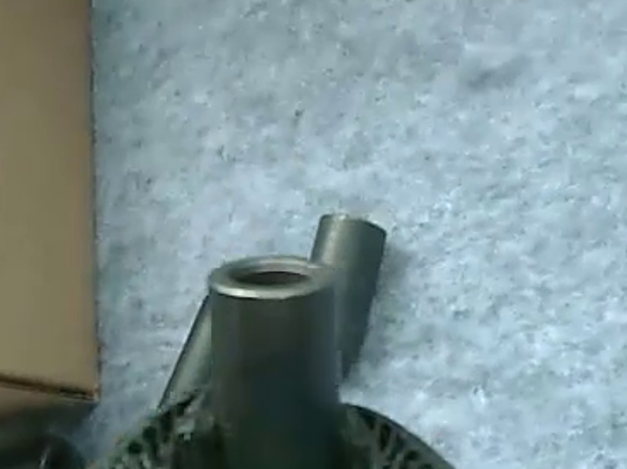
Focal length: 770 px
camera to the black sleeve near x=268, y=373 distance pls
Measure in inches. 4.2in
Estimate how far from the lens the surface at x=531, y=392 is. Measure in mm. 179mm
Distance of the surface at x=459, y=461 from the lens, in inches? 7.1in
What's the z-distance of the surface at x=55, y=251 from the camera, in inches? 8.5in
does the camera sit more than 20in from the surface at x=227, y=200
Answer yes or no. No
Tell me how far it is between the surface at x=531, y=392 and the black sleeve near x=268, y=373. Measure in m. 0.094m
